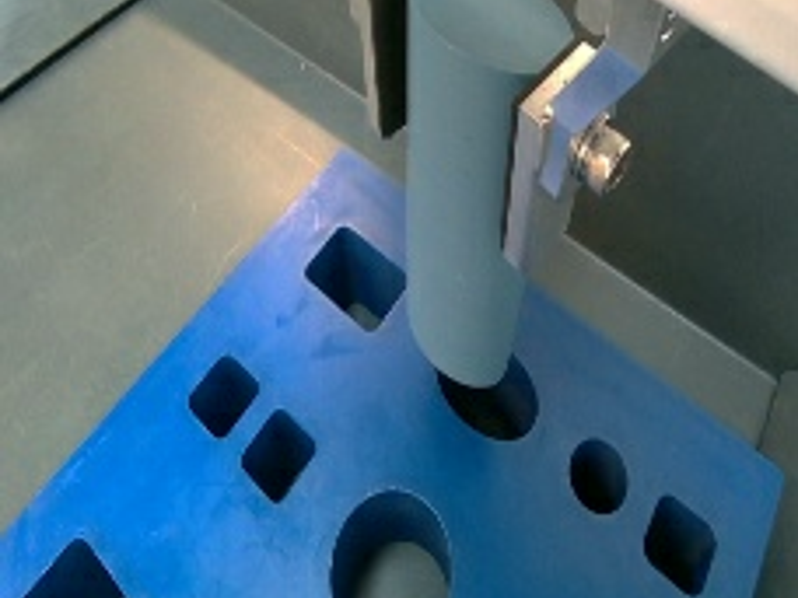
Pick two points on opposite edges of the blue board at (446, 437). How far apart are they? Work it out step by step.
Real size: about 25.3 cm
Opposite edges: (96, 437), (729, 437)
Size in the image = 729 - 96 = 633 px
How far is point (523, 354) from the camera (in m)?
0.233
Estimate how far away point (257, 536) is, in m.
0.199
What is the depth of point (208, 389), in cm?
23.3
